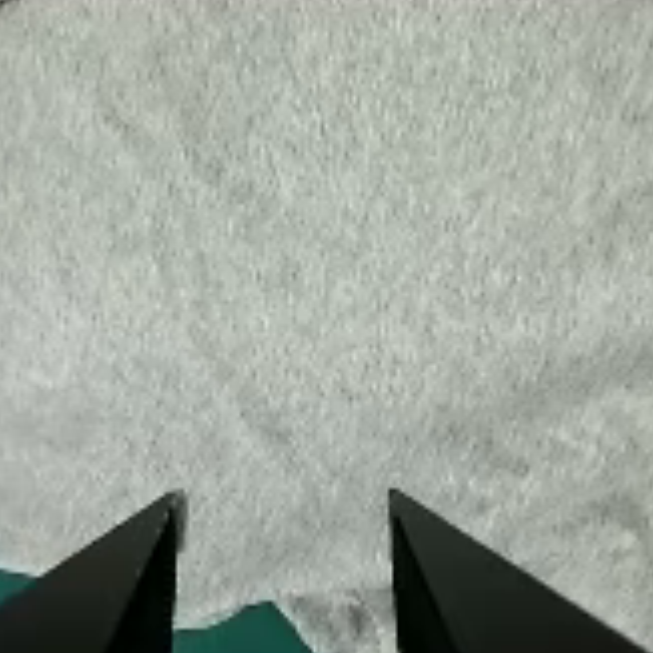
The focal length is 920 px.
Seen from the camera, the surface at (258, 574) lies at a depth of 41.4 centimeters.
The z-distance from the camera to the surface at (218, 338) is 40.2 centimeters.
Of the surface at (438, 554) and the surface at (530, 610), the camera is closer to the surface at (530, 610).
